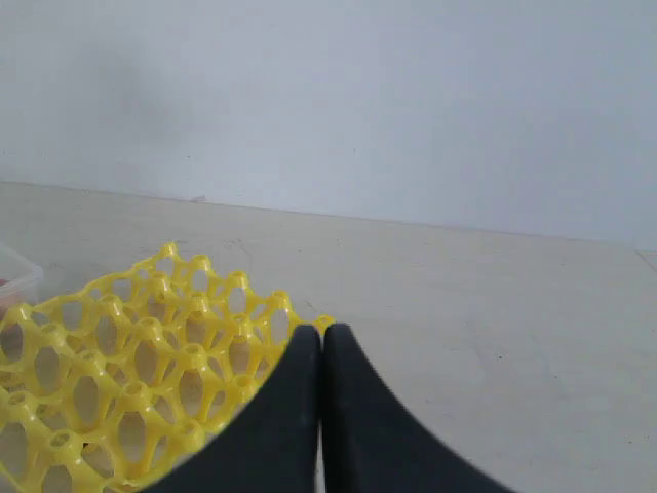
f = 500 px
<question>If the hand keeps moving straight where it points, how far until the fingertips are level with the tray located at column 134, row 349? Roughly is fine.</question>
<answer>23 cm</answer>
<question>I need to line up with the tray located at column 134, row 349. How far sideways? Roughly is fine.</question>
<answer>14 cm left</answer>
